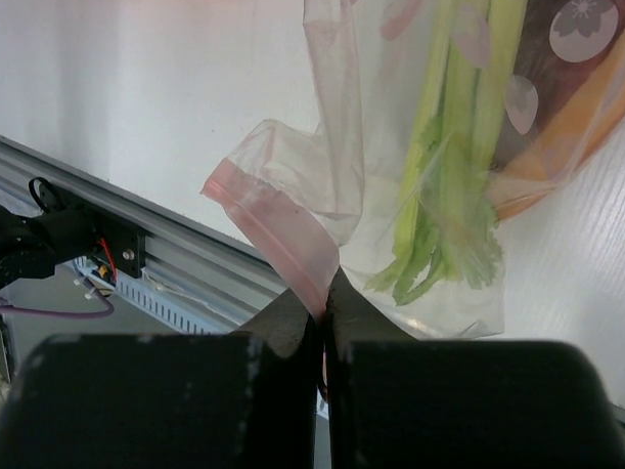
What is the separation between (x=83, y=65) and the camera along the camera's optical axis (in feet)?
1.390

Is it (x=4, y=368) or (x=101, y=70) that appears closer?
(x=101, y=70)

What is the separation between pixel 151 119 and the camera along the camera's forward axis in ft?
1.308

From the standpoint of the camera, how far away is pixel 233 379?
4.0 cm

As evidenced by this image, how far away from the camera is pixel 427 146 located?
0.963ft

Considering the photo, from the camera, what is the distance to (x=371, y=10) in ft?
0.926

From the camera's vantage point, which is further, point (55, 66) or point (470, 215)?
point (55, 66)

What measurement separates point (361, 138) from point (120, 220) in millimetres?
298

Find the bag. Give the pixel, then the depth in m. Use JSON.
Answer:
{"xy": [339, 139], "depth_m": 0.339}

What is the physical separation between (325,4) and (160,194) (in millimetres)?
261

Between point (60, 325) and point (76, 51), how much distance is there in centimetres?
41.7

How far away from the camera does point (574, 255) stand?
0.259 meters

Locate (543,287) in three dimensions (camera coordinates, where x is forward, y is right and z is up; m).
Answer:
(0.274, 0.164, -0.037)

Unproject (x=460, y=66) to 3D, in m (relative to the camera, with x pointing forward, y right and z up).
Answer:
(0.268, 0.103, 0.119)

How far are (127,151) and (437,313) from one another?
36.3 centimetres

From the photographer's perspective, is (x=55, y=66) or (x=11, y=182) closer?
(x=55, y=66)

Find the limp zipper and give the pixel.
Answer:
(282, 237)

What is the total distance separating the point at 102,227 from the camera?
473 mm

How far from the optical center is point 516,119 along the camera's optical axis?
0.270 m
